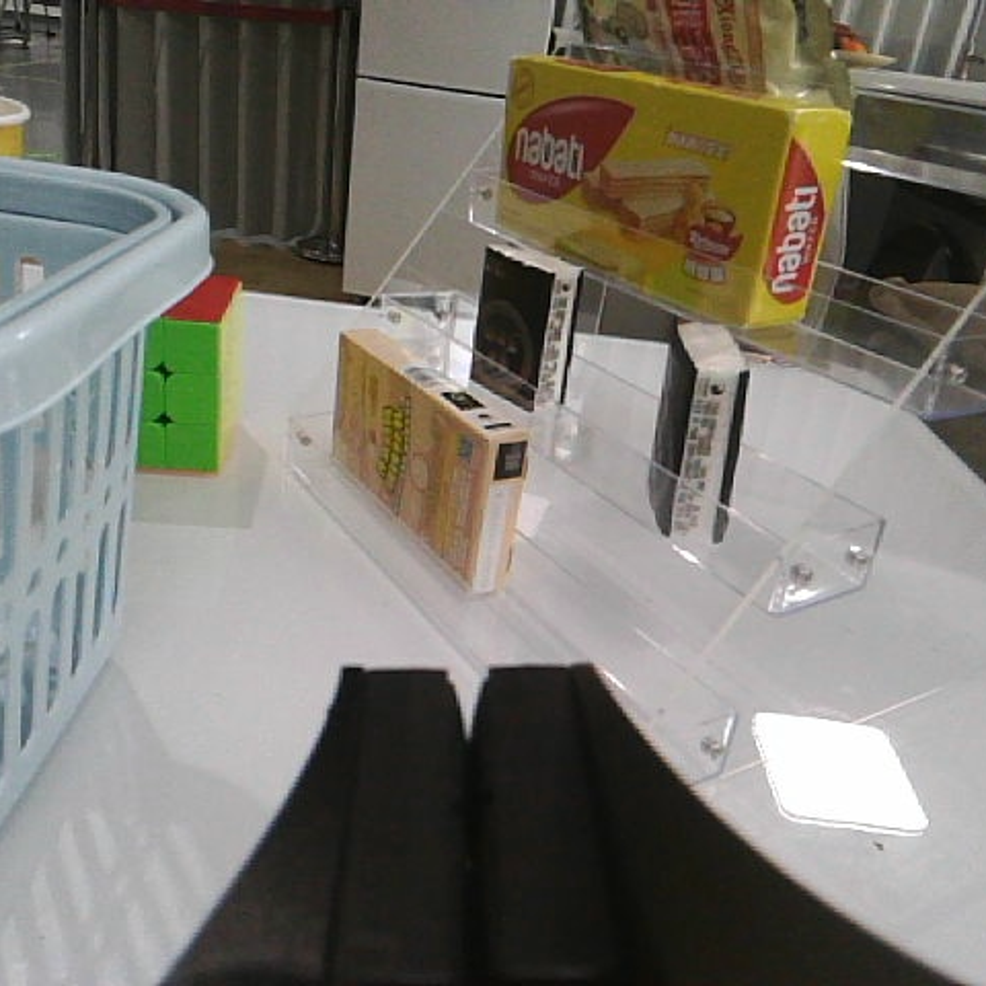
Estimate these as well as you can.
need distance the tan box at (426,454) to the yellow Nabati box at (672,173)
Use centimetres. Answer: Roughly 17.2cm
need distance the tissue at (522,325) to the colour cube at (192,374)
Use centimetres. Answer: Roughly 18.1cm
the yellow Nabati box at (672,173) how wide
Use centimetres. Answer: Roughly 9.1cm
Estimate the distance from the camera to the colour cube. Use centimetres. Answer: Roughly 54.4cm
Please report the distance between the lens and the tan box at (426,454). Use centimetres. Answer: Roughly 49.5cm
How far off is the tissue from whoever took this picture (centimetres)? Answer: Roughly 50.1cm
